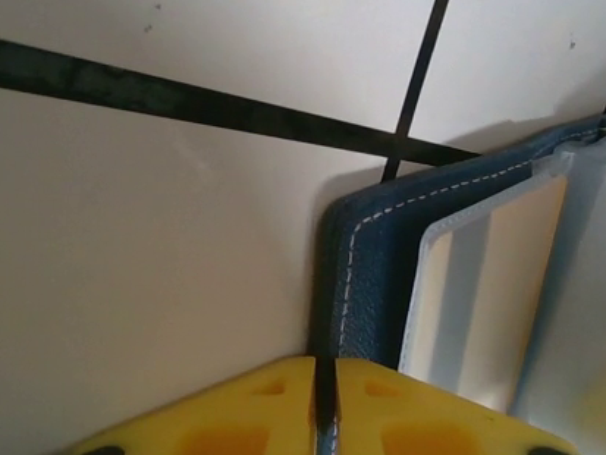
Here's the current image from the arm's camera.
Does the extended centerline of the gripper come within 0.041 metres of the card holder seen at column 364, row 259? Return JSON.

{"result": true}

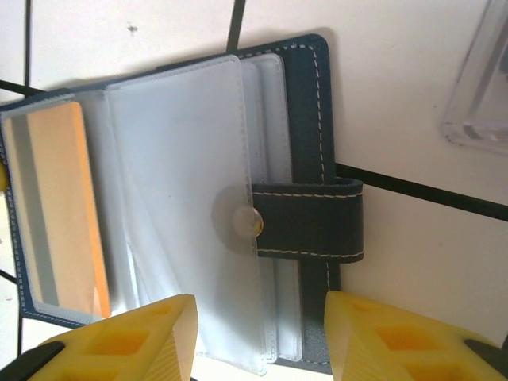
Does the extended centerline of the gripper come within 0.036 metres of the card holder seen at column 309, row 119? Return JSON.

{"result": false}

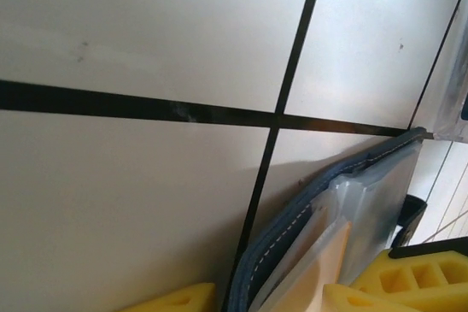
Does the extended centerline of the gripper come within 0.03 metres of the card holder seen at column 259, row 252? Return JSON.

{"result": true}

